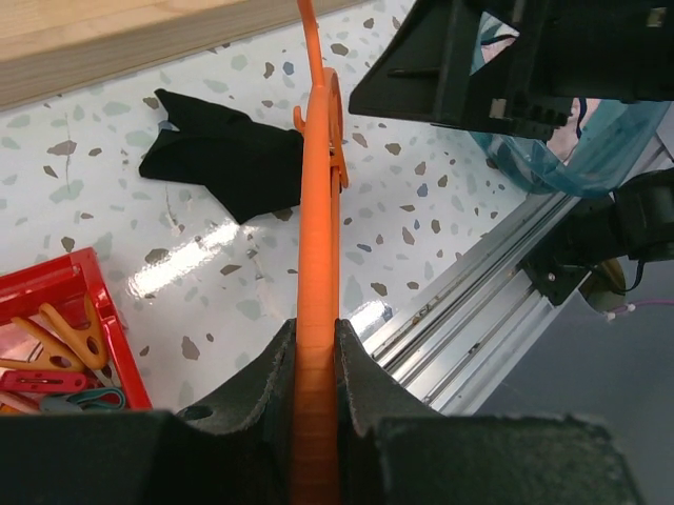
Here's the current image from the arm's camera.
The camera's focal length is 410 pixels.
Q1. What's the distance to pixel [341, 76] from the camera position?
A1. 45.0 centimeters.

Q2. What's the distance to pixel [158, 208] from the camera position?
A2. 34.6 centimeters.

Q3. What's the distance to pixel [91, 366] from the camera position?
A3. 28.0 centimeters.

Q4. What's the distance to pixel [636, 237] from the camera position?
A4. 41.2 centimeters.

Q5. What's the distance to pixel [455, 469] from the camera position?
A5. 3.1 centimeters.

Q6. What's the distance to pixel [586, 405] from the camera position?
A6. 47.1 centimeters.

